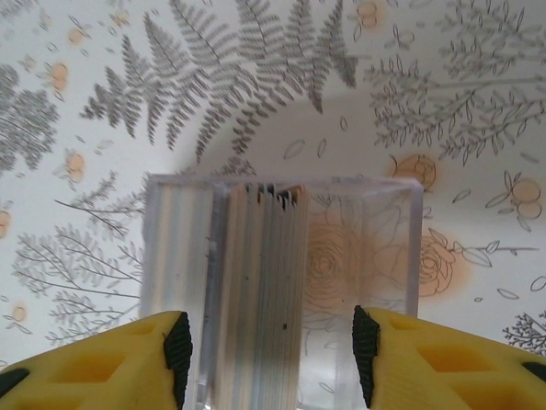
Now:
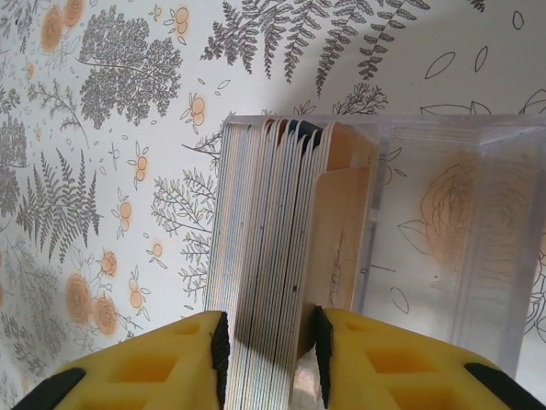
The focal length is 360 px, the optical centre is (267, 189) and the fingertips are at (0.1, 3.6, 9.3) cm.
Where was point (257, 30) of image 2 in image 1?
[141, 99]
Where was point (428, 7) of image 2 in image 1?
[285, 104]
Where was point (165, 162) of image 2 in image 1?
[34, 218]
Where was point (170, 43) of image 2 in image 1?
[44, 96]
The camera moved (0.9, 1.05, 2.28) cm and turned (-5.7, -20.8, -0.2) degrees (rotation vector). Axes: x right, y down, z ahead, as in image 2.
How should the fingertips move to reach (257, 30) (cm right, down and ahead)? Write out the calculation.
Same point in image 1: (141, 99)
Lens distortion: small
Corrected for the turn = (141, 99) rotated by (5.7, 20.8, 0.2) degrees = (275, 66)
Disparity in y = 66 - 30 = 36 px
Pixels from centre = 66 - 189 = -123 px
Depth = (focal length * move down - pixels from centre * move ahead) / disparity = (360 * 1.05 - (-123) * 2.28) / 36 = (378 - (-280.44)) / 36 = 658.44 / 36 = 18.3 cm
Right of the camera = (x - centre x) * depth / focal length = (257 - 267) * 18.3 / 360 = -0.5 cm
Down from the camera = (y - centre y) * depth / focal length = (30 - 189) * 18.3 / 360 = -8.1 cm
Offset = (right, down, depth) - fingertips = (-0.5, -8.1, 18.3) - (0.1, 3.6, 9.3) = (-0.6, -11.7, 9.0) cm
Is that point where the fingertips would close? no
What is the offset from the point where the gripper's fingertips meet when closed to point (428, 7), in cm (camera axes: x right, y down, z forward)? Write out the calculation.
Same point in image 1: (285, 104)
Lens distortion: small
Corrected for the turn = (285, 104) rotated by (5.7, 20.8, 0.2) degrees = (428, 55)
Disparity in y = 55 - 7 = 48 px
Pixels from centre = 55 - 189 = -134 px
Depth = (focal length * move down - pixels from centre * move ahead) / disparity = (360 * 1.05 - (-134) * 2.28) / 48 = (378 - (-305.52)) / 48 = 683.52 / 48 = 14.2 cm
Right of the camera = (x - centre x) * depth / focal length = (428 - 267) * 14.2 / 360 = 6.4 cm
Down from the camera = (y - centre y) * depth / focal length = (7 - 189) * 14.2 / 360 = -7.2 cm
Offset = (right, down, depth) - fingertips = (6.4, -7.2, 14.2) - (0.1, 3.6, 9.3) = (6.3, -10.8, 4.9) cm
Is that point where the fingertips would close? no
